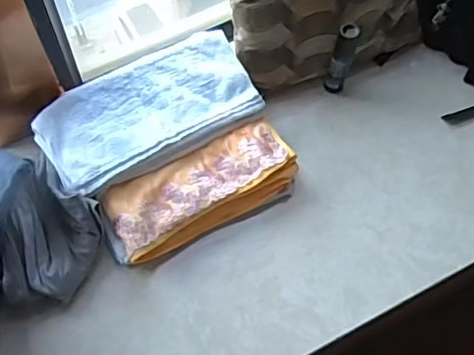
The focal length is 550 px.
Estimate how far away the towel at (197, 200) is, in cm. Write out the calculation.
Edge pixels: (107, 238), (292, 149)
Actual span ≈ 36.2 cm
Apparent span = √((292 - 107)² + (238 - 149)²) = 205 px
Distance from the camera = focal length · actual span / apparent span = 550 · 36.2 / 205 = 97.1 cm
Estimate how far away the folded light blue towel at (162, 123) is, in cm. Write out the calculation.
Edge pixels: (48, 163), (246, 70)
Actual span ≈ 39.6 cm
Apparent span = √((246 - 48)² + (163 - 70)²) = 219 px
Distance from the camera = focal length · actual span / apparent span = 550 · 39.6 / 219 = 99.5 cm
